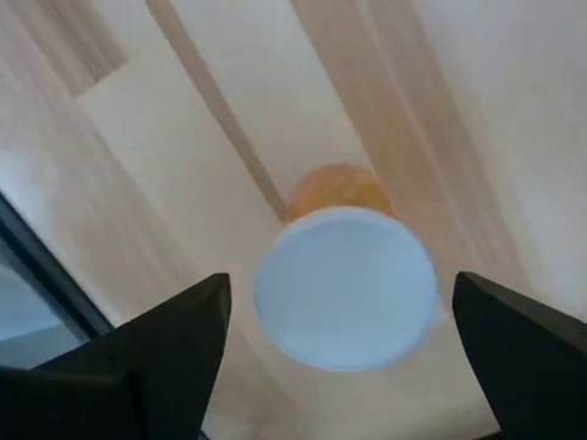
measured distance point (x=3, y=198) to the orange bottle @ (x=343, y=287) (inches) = 6.1
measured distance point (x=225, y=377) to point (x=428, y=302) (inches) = 5.3
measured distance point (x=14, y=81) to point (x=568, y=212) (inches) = 8.6
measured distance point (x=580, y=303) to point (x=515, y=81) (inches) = 3.9
